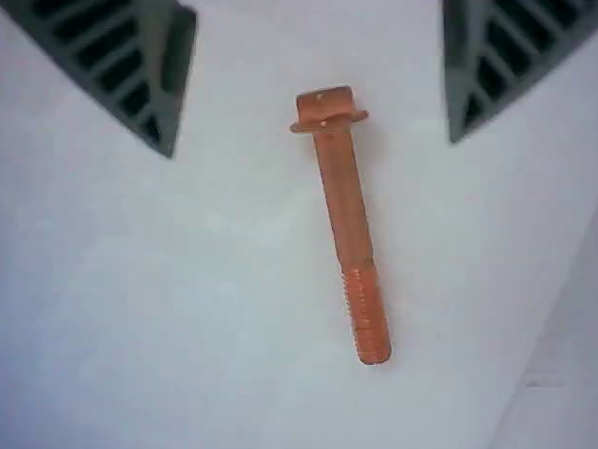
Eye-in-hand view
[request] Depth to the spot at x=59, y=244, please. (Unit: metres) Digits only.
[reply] 0.231
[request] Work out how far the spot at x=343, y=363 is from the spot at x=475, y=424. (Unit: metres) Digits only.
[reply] 0.081
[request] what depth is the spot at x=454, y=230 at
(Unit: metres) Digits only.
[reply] 0.256
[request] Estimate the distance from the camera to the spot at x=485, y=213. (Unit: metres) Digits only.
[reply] 0.259
